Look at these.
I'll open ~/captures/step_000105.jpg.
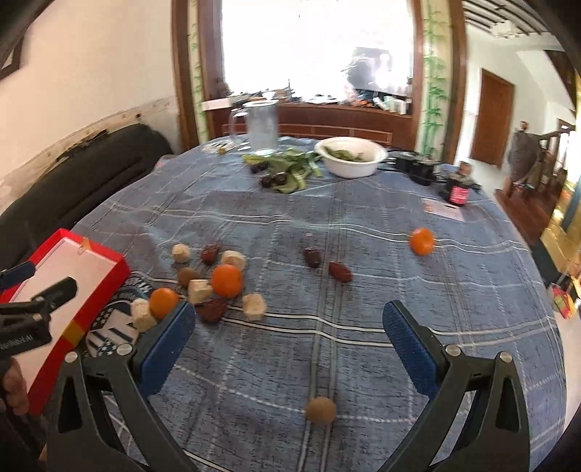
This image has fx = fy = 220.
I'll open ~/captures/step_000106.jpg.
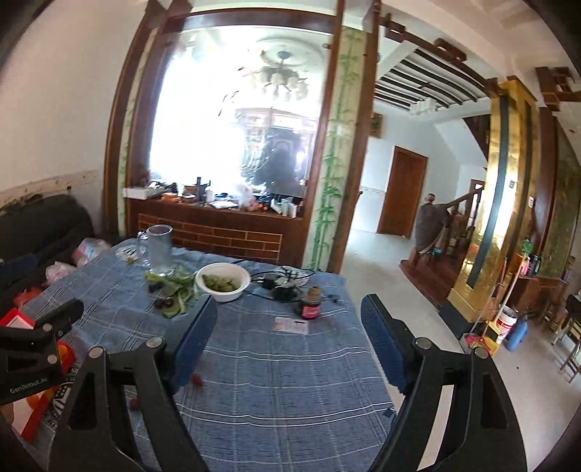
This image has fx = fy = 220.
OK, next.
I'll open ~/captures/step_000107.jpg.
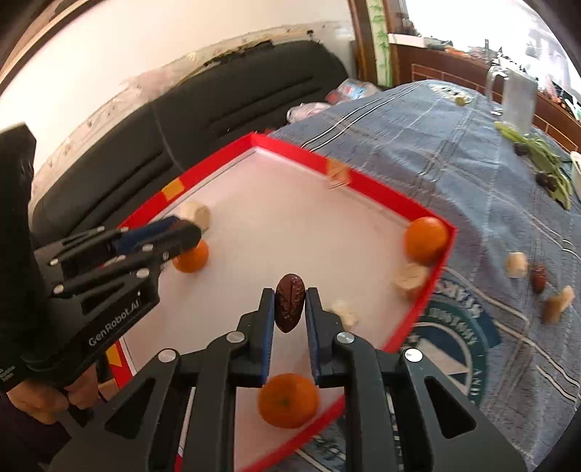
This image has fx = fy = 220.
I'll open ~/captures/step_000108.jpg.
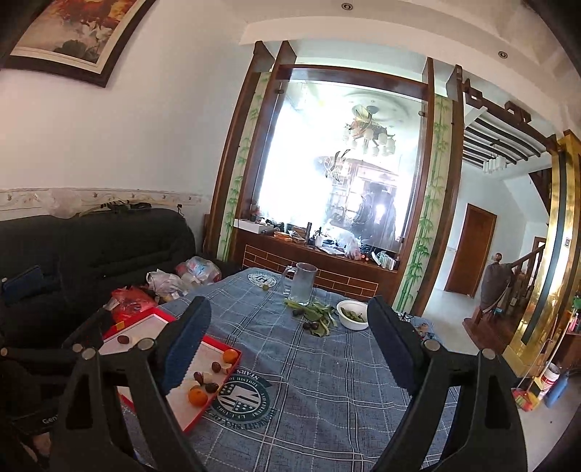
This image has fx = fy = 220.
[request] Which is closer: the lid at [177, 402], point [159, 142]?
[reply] the lid at [177, 402]
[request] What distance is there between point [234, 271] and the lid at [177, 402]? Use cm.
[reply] about 125.6 centimetres
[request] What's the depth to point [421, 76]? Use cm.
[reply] about 129.6 centimetres
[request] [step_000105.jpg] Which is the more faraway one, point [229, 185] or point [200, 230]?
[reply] point [229, 185]
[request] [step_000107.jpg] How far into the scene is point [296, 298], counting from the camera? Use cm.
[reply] about 11.0 centimetres
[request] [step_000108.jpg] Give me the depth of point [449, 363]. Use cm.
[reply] about 6.0 centimetres
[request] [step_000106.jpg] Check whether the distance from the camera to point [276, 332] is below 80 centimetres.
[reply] yep
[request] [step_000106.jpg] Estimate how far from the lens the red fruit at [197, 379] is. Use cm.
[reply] about 31.0 centimetres
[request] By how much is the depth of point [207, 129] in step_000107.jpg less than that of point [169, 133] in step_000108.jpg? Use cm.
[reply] 51.0 centimetres
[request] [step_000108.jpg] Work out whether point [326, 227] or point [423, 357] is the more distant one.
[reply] point [326, 227]
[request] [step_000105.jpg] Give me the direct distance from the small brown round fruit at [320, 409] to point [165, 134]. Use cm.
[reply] about 186.5 centimetres
